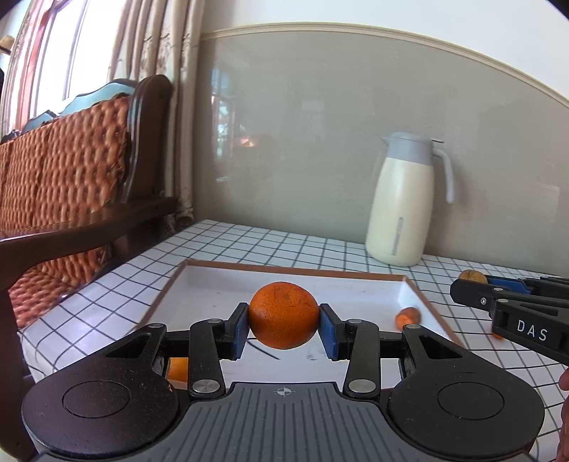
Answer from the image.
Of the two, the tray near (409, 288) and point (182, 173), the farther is point (182, 173).
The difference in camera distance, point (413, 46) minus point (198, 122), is -0.198 m.
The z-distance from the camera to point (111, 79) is 0.589 m.
